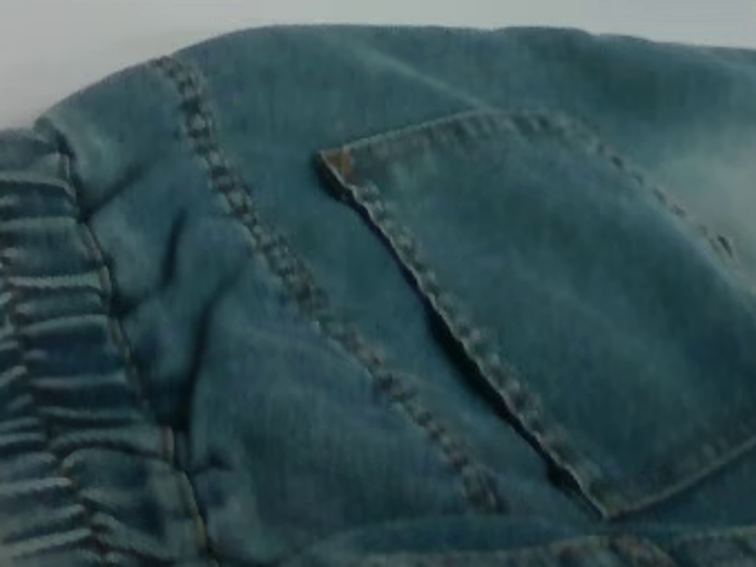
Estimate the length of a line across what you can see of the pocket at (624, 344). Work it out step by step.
Actual size ≈ 14.4 cm
Endpoints: (462, 115), (714, 470)
Size in pixels = √((714 - 462)² + (470 - 115)²) = 435 px
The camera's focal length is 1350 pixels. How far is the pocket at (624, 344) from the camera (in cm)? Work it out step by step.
Depth = focal length · actual size / size in pixels = 1350 · 14.4 / 435 = 44.7 cm
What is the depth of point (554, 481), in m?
0.383
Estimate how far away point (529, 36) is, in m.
0.534
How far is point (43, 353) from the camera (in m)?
0.336
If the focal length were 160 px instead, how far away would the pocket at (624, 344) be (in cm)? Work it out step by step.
Depth = focal length · actual size / size in pixels = 160 · 14.4 / 435 = 5.3 cm
